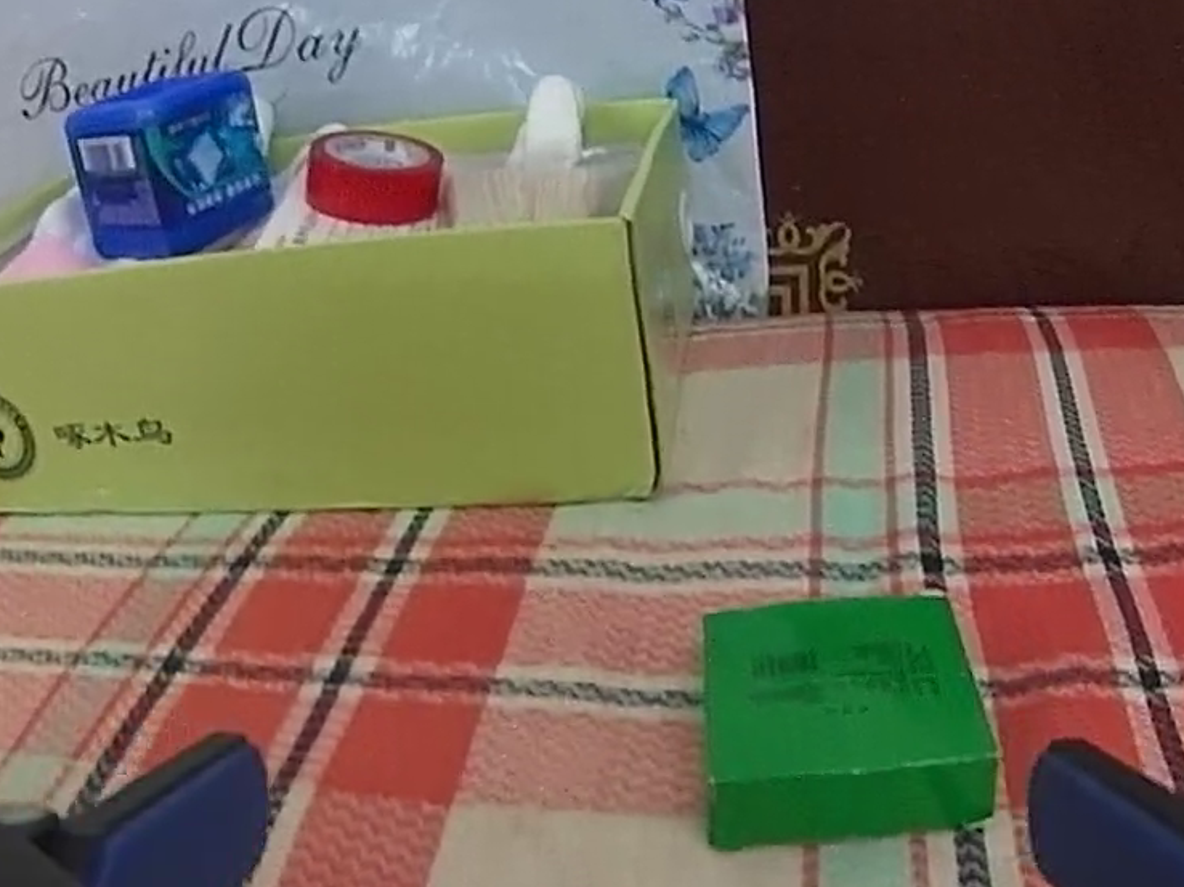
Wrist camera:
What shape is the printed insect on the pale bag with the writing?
A butterfly
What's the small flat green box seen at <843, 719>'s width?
0.061 metres.
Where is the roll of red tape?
The roll of red tape is in the open yellow-green box, to the right of the blue container.
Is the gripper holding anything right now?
No, nothing
